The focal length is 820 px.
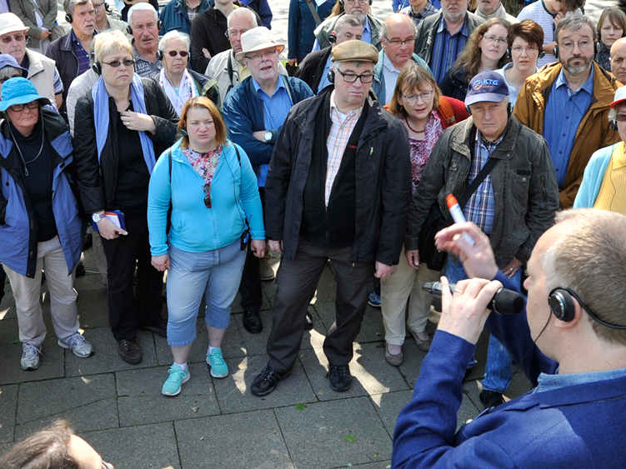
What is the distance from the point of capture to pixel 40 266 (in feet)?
16.1

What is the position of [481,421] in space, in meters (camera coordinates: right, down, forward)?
(0.42, 0.47, 2.08)

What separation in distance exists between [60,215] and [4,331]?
44.1 inches

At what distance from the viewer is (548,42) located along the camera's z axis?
706 cm

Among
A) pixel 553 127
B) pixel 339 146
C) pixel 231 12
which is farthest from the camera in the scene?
pixel 231 12

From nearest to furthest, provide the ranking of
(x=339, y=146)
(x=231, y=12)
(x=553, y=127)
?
(x=339, y=146) → (x=553, y=127) → (x=231, y=12)

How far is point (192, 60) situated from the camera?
25.4ft

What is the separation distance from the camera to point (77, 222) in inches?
192

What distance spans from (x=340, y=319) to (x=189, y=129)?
1432mm

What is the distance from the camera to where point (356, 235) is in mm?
4583

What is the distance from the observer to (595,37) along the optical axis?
6.05 m

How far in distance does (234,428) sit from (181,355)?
0.61 m

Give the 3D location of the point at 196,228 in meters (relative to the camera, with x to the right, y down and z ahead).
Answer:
(-0.64, -0.03, 4.48)

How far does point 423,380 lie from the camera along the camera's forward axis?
2119mm

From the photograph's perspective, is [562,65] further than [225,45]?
No

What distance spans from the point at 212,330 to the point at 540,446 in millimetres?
3226

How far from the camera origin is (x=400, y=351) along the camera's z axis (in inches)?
202

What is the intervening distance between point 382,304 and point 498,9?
429cm

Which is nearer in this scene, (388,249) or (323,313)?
(388,249)

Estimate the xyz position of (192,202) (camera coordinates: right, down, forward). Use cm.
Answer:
(-66, -17, 445)

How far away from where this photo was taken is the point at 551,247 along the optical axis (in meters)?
2.04

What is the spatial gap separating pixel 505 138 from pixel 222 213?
1577 mm

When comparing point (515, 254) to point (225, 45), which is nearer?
point (515, 254)
